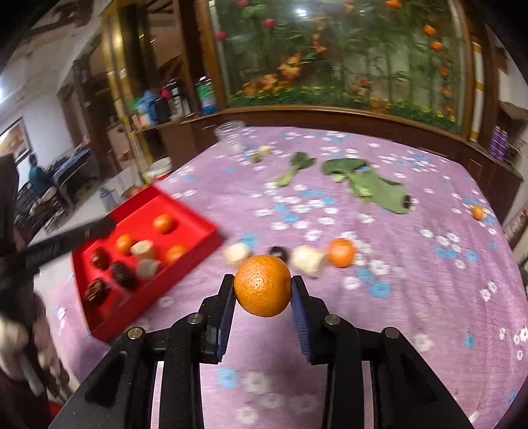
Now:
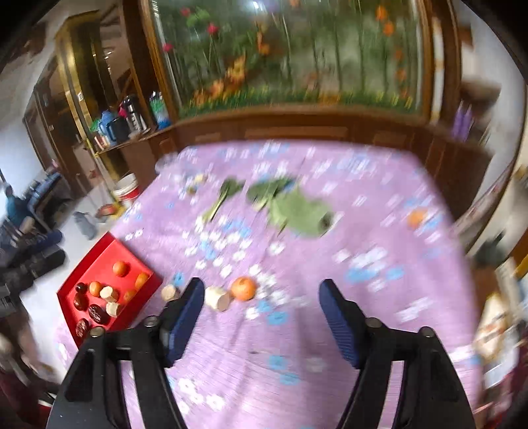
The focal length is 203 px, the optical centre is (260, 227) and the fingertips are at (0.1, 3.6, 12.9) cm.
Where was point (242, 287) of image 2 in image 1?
[343, 248]
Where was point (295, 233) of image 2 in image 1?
[380, 208]
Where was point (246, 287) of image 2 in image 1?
[347, 250]
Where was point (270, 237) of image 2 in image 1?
[357, 208]
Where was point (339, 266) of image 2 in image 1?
[425, 243]
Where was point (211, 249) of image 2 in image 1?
[289, 213]
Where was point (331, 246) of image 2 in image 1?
[414, 224]
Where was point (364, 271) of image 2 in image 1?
[447, 251]
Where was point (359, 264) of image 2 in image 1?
[442, 244]
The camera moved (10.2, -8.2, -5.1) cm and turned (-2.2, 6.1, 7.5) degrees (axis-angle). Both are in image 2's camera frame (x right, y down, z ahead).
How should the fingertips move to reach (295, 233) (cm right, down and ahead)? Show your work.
Match in image 1: (380, 208)
Lens distortion: too large to triangulate
Depth by eye ≈ 37.4 cm
Right of the camera = (x - centre x) × depth / focal length = (295 - 260) × 37.4 / 203 = 6.4 cm
Down from the camera = (y - centre y) × depth / focal length = (233 - 227) × 37.4 / 203 = 1.1 cm
From the fingertips = (right, down, depth) - fingertips = (6.4, 1.1, 37.4) - (0.1, 3.6, 12.9) = (6.3, -2.5, 24.5) cm
If I closed now, would that point be between the fingertips? no
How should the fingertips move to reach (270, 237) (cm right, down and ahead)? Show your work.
Match in image 1: (357, 208)
Lens distortion: too large to triangulate
Depth by eye ≈ 37.5 cm
Right of the camera ≈ 1.7 cm
Down from the camera ≈ 1.8 cm
From the fingertips = (right, down, depth) - fingertips = (1.7, 1.8, 37.5) - (0.1, 3.6, 12.9) = (1.6, -1.8, 24.6) cm
If I closed now, would that point be between the fingertips? no
